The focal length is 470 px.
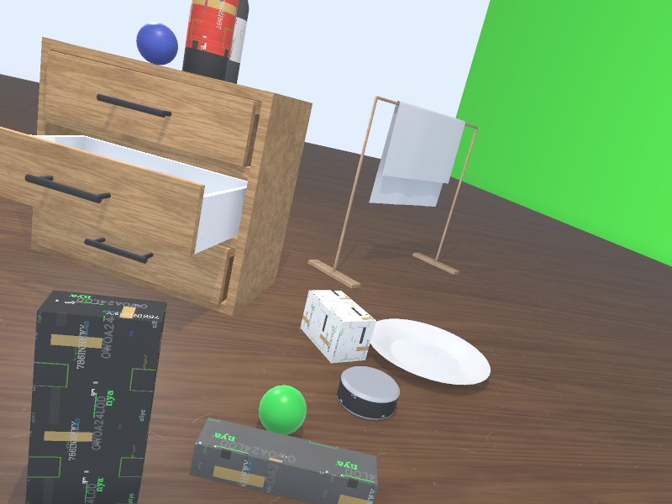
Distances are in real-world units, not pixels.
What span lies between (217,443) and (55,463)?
5.48 inches

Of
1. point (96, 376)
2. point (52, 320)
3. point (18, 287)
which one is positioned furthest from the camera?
point (18, 287)

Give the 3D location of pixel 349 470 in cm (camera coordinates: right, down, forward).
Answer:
(1.3, 22.2, 47.9)

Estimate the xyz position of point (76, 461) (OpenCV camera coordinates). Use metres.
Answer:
(-0.221, 0.179, 0.403)

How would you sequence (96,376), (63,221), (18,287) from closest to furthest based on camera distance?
(96,376) < (18,287) < (63,221)

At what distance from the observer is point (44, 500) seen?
1.337ft

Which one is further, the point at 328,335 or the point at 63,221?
the point at 63,221

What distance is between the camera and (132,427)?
1.328 ft

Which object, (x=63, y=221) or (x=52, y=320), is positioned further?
(x=63, y=221)

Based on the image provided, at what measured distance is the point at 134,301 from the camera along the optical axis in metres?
0.40

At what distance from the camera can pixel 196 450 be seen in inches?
18.44

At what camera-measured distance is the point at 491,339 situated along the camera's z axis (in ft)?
3.30

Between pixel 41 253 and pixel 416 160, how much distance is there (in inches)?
33.80

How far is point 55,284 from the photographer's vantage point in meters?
0.79

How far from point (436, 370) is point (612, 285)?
1.34 metres

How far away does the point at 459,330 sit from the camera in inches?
39.88

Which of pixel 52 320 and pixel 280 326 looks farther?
pixel 280 326

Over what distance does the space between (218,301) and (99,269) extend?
0.817 ft

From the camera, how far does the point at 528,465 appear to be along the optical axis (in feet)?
2.04

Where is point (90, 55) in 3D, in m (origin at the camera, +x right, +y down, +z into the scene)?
(-0.408, -0.327, 0.785)

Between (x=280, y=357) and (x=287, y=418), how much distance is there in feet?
0.66

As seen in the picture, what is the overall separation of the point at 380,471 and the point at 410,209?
1.96m

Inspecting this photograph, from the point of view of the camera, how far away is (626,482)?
0.64m
